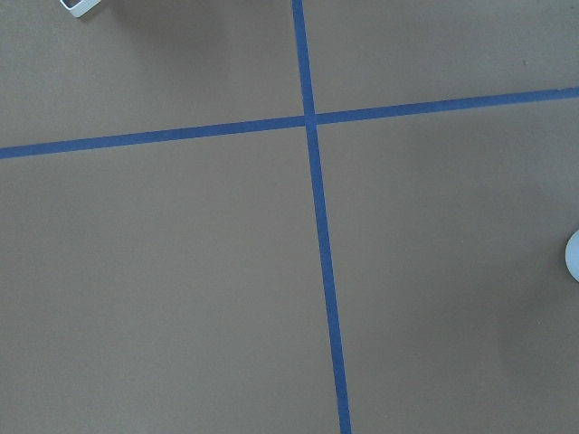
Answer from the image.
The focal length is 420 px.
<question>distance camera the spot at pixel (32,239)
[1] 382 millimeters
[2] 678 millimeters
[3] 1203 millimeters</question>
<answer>1</answer>
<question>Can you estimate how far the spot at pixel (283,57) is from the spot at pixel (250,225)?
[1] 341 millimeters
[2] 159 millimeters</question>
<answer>2</answer>
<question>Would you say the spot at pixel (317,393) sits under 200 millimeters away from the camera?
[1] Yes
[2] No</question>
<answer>2</answer>
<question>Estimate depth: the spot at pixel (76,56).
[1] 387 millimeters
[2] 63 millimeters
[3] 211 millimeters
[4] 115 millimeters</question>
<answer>1</answer>
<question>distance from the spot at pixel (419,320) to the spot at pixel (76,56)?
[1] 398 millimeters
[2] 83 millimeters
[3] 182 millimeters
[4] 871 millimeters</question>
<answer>1</answer>
